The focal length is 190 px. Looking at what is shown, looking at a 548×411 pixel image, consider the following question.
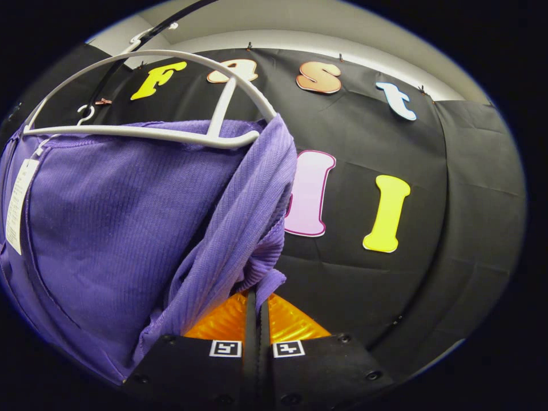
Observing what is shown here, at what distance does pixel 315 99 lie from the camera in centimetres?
56.4

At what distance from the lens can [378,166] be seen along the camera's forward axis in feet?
1.752

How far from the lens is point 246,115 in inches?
22.01

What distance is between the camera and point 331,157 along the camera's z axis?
534mm

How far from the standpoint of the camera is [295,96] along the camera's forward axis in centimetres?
56.6

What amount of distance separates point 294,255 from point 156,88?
101.9 centimetres

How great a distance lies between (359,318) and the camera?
46.9cm

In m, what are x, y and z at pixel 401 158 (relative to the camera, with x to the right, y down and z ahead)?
(0.481, -0.196, 0.538)

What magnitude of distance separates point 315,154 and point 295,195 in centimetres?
16.1

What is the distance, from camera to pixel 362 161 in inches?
21.09

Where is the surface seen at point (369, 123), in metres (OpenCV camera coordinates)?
(0.363, -0.344, 0.551)

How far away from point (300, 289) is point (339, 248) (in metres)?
0.182

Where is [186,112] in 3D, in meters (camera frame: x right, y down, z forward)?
(-0.328, -0.418, 0.563)

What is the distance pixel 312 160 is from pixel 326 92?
1.173 ft

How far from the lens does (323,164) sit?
531mm

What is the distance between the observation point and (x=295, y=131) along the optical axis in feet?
1.806

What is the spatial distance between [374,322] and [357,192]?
0.548 m

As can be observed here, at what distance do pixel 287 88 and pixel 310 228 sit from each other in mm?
589

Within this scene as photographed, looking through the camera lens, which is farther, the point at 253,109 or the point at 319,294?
the point at 253,109
